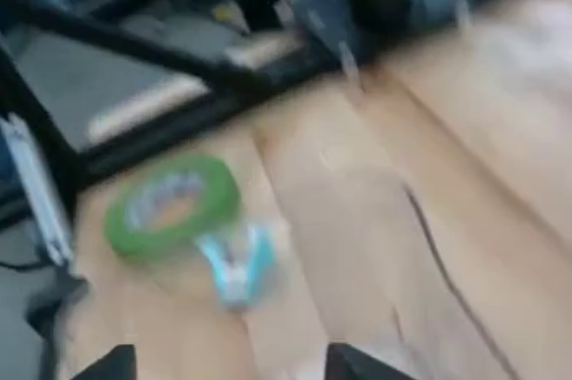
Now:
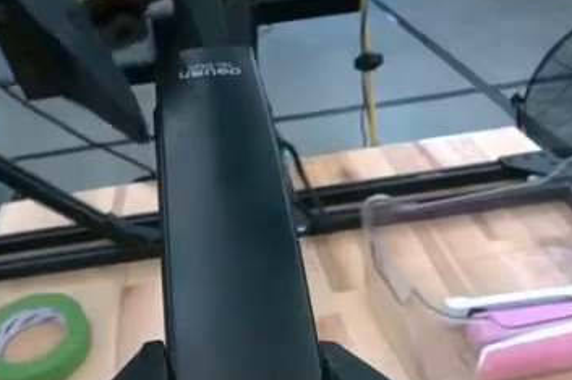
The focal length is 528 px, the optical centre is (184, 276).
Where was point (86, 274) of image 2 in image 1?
[207, 140]
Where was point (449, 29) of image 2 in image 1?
out of view
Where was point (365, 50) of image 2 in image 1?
out of view
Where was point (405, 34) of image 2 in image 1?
out of view
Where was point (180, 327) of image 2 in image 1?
moved
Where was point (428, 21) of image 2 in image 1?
out of view
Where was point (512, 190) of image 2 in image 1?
out of view
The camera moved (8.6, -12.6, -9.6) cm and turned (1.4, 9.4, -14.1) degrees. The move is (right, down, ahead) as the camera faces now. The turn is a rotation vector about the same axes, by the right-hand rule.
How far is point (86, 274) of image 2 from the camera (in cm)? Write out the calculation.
In image 1: (207, 140)
Lens distortion: small
With the camera's turn undone = (207, 140) rotated by (-1.4, -9.4, 14.1) degrees = (152, 152)
Shift in y = 152 - 274 = -122 px
Pixels from centre = 152 - 276 = -124 px
Depth = (focal length · move down - pixels from centre · move ahead) / shift = (528 · (-12.6) - (-124) · (-9.6)) / (-122) = (-6652.8 - 1190.4) / (-122) = -7843.2 / (-122) = 64.3 cm
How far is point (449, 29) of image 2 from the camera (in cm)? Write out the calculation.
In image 1: out of view, so can't triangulate
Estimated depth ≈ 330.5 cm
